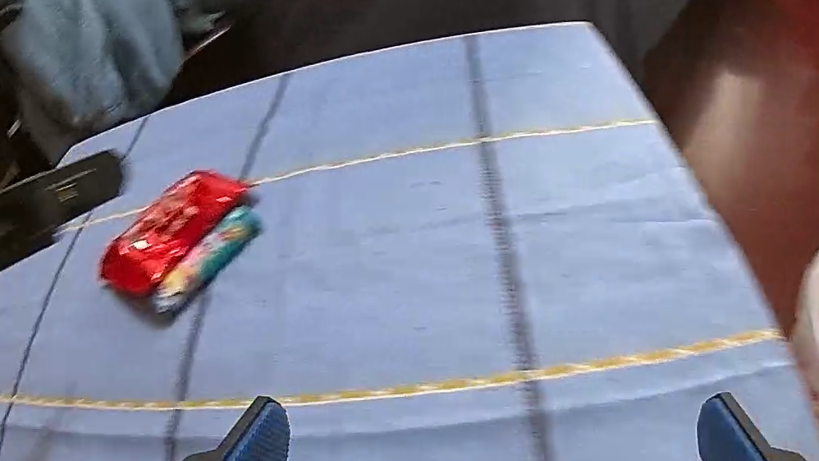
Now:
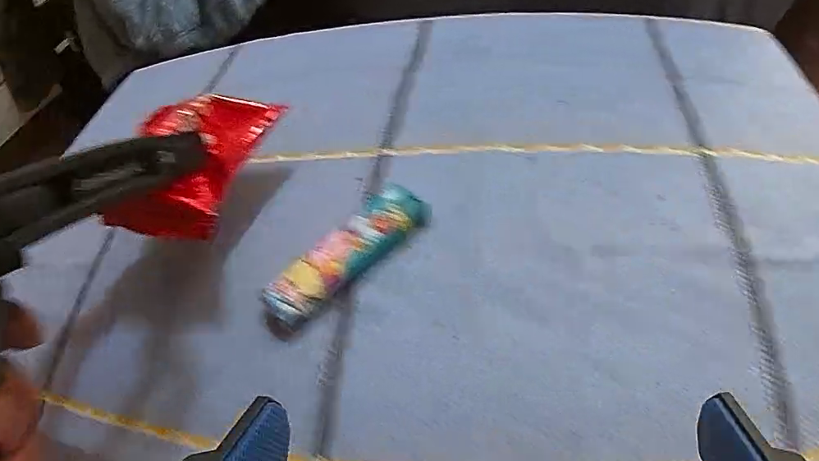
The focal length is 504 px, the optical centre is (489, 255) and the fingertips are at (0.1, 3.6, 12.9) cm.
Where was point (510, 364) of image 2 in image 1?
[302, 321]
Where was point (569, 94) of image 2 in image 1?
[382, 114]
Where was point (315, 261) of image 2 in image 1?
[181, 268]
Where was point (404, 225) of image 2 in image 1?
[244, 234]
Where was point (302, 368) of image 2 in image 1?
[173, 343]
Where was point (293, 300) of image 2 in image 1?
[166, 296]
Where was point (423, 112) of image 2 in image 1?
[271, 149]
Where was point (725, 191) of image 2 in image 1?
[494, 169]
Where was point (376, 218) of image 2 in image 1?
[222, 232]
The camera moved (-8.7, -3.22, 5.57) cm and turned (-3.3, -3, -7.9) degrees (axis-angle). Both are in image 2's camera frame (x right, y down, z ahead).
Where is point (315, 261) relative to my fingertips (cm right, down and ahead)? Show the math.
Match in image 1: (181, 268)
Lens distortion: too large to triangulate
Depth ≈ 19.8 cm
Right of the camera ≈ -7.2 cm
Down from the camera ≈ 0.3 cm
From the fingertips = (right, down, depth) − fingertips = (-7.2, 0.3, 19.8) − (0.1, 3.6, 12.9) = (-7.3, -3.3, 6.9) cm
Between the fingers? no
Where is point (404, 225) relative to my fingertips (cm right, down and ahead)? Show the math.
Match in image 1: (244, 234)
Lens distortion: too large to triangulate
Depth ≈ 21.2 cm
Right of the camera = (x − centre x) × depth ÷ focal length = (404 − 489) × 21.2 ÷ 504 = -3.6 cm
Down from the camera = (y − centre y) × depth ÷ focal length = (225 − 255) × 21.2 ÷ 504 = -1.3 cm
From the fingertips = (right, down, depth) − fingertips = (-3.6, -1.3, 21.2) − (0.1, 3.6, 12.9) = (-3.7, -4.9, 8.3) cm
Between the fingers? no
